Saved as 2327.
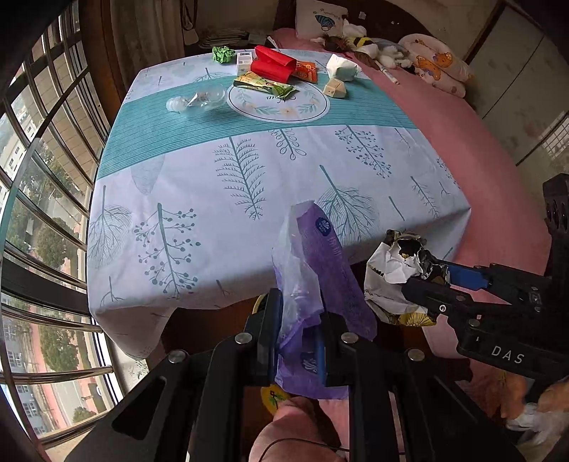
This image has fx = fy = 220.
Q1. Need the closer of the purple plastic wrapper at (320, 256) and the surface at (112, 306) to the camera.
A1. purple plastic wrapper at (320, 256)

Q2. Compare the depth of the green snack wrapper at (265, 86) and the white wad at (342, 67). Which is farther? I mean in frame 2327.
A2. white wad

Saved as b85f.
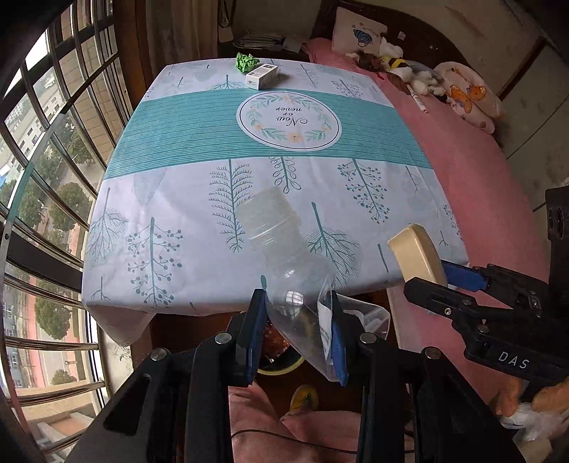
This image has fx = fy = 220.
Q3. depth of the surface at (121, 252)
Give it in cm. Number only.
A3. 22.3

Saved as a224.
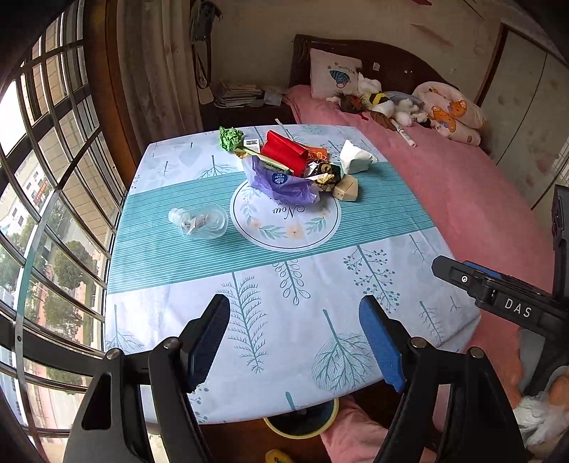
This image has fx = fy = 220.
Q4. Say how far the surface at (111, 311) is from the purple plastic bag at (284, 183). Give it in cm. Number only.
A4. 36.3

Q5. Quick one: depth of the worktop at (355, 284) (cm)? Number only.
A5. 32.2

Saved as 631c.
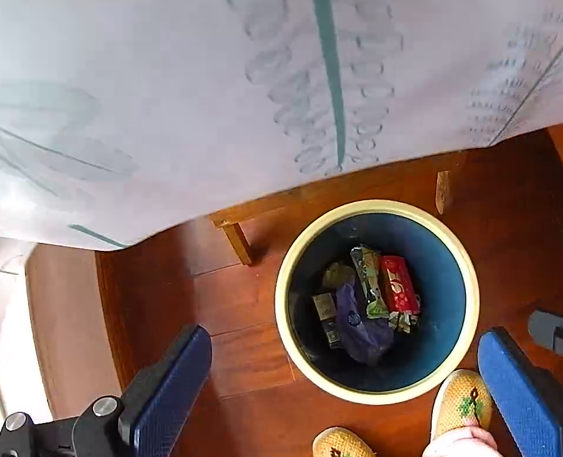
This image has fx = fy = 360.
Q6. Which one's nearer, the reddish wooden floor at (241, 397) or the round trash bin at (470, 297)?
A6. round trash bin

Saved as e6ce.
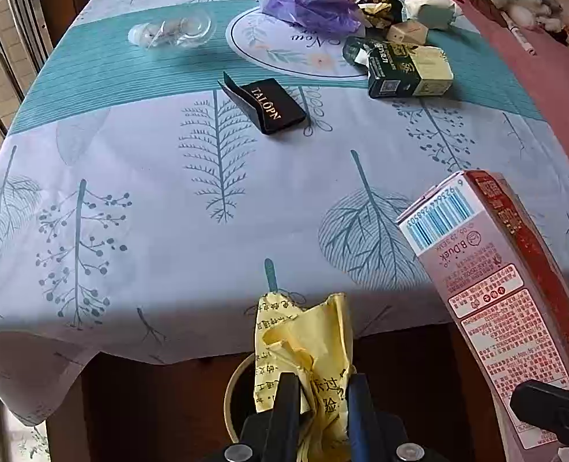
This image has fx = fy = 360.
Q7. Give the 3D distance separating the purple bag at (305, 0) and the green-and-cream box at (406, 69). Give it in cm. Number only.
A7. 14.3

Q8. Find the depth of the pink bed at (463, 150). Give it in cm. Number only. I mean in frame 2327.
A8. 72.3

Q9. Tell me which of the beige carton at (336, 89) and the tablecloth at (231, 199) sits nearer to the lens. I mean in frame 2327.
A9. tablecloth

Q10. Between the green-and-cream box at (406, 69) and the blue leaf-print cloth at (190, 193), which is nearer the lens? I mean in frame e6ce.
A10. blue leaf-print cloth

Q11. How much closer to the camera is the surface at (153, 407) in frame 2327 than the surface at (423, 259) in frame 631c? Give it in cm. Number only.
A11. 41.8

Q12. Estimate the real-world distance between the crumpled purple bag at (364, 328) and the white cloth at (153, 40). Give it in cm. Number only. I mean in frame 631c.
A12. 48.4

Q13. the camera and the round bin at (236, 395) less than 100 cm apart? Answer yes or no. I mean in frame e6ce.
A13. yes

